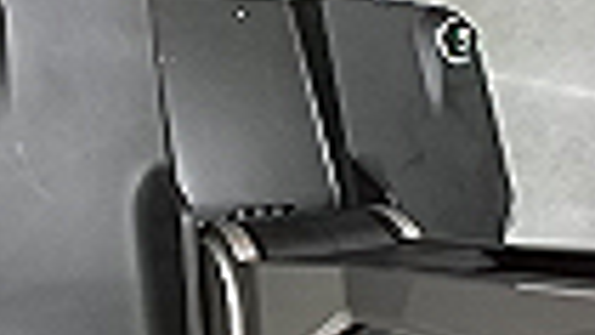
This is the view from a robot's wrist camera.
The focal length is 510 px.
The camera is separated from the surface at column 246, row 59 by 22 inches.
The camera depth at the surface at column 172, row 99 is 19 inches.
Checking the surface at column 592, row 332 against the surface at column 121, row 19, the farther from the camera turns out to be the surface at column 121, row 19.
The distance from the camera to the surface at column 365, row 281 is 11 inches.
The surface at column 121, row 19 lies at a distance from the surface at column 365, row 281 of about 13 inches.
